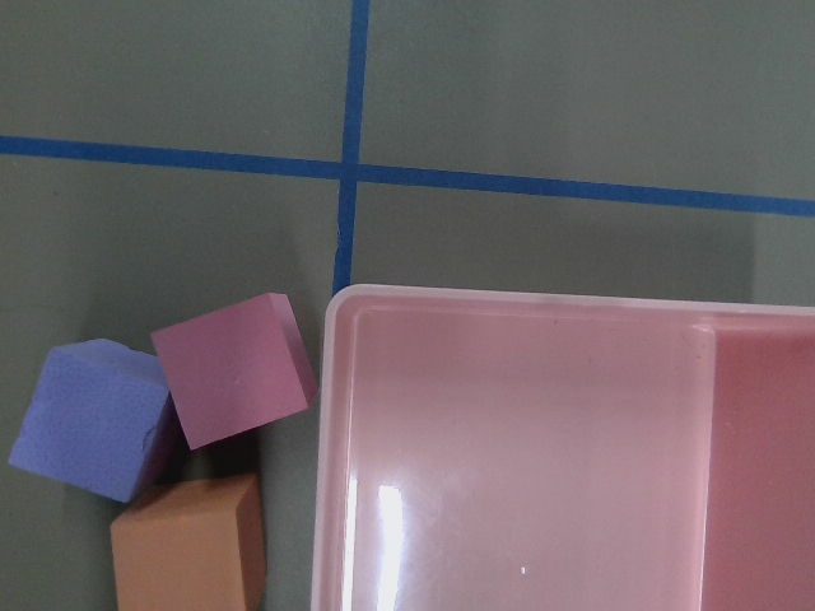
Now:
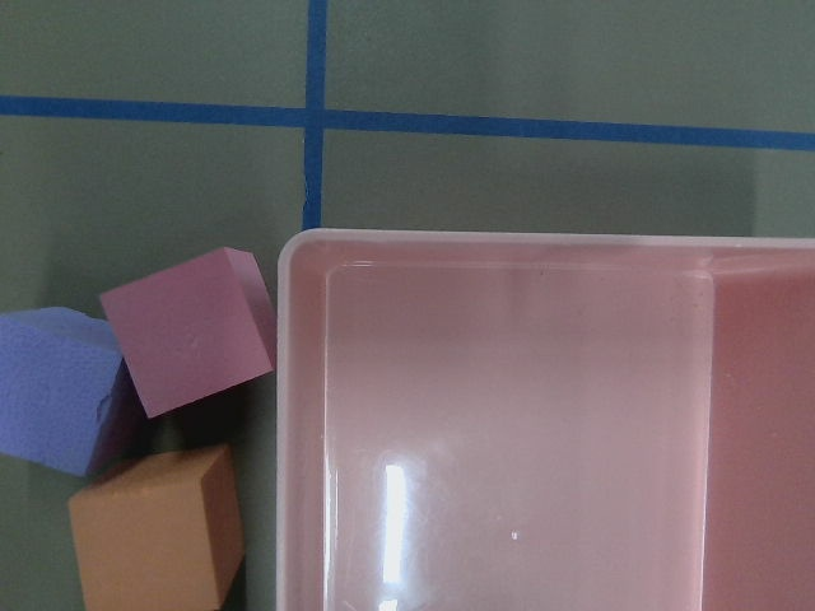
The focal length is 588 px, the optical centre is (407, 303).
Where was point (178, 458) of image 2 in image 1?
[210, 486]
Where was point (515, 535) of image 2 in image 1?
[523, 570]
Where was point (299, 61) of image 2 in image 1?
[338, 119]
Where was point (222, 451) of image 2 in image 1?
[251, 480]
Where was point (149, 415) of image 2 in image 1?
[191, 447]
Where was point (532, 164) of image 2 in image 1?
[549, 221]
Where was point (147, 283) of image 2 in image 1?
[195, 323]
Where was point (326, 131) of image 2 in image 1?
[360, 184]
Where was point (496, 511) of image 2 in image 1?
[506, 546]
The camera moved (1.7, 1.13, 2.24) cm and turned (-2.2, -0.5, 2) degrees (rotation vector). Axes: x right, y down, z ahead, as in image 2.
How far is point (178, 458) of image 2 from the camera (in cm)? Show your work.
Same point in image 1: (210, 486)
Lens distortion: small
Without the rotation = (210, 486) rotated by (2.2, 0.5, -2) degrees = (224, 468)
Parallax in x = 224 − 178 = 46 px
Pixels from centre = 224 − 407 = -183 px
Depth = (focal length × move right − pixels from centre × move ahead) / parallax = (588 × 1.7 − (-183) × 2.24) / 46 = (999.6 − (-409.92)) / 46 = 1409.52 / 46 = 30.6 cm
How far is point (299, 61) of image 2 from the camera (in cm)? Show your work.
Same point in image 1: (338, 119)
Lens distortion: small
Without the rotation = (338, 119) rotated by (2.2, 0.5, -2) degrees = (335, 97)
Parallax in x = 335 − 299 = 36 px
Pixels from centre = 335 − 407 = -72 px
Depth = (focal length × move right − pixels from centre × move ahead) / parallax = (588 × 1.7 − (-72) × 2.24) / 36 = (999.6 − (-161.28)) / 36 = 1160.88 / 36 = 32.2 cm
